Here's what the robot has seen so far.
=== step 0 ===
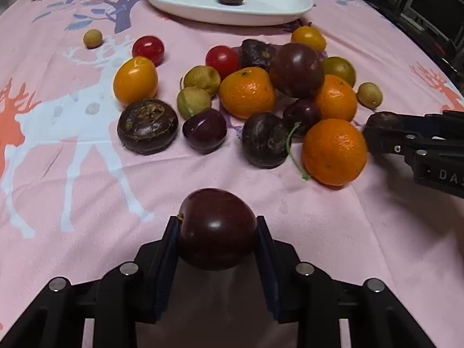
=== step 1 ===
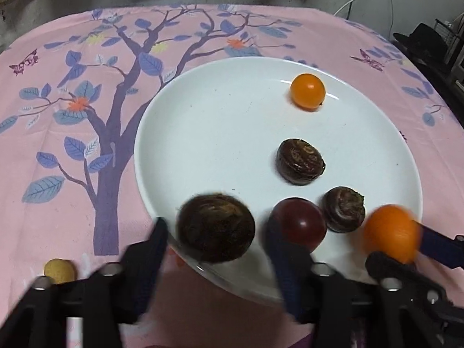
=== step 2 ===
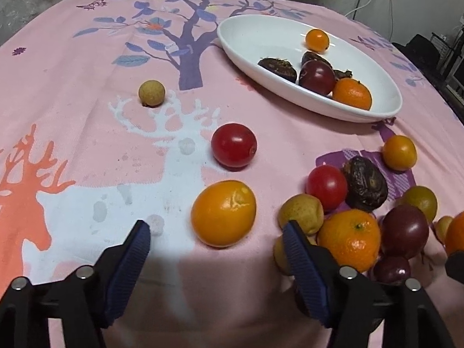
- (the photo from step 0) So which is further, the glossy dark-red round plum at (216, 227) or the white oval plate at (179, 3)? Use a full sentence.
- Measured from the camera, the farther of the glossy dark-red round plum at (216, 227) and the white oval plate at (179, 3) is the white oval plate.
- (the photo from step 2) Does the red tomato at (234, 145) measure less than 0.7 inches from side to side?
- Nope.
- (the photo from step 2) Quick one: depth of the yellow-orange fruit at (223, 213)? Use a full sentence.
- The yellow-orange fruit at (223, 213) is at a depth of 5 inches.
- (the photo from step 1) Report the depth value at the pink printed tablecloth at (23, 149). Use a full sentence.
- The estimated depth of the pink printed tablecloth at (23, 149) from the camera is 8 inches.
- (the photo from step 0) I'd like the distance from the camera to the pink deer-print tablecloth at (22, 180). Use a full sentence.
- The picture puts the pink deer-print tablecloth at (22, 180) at a depth of 5 inches.
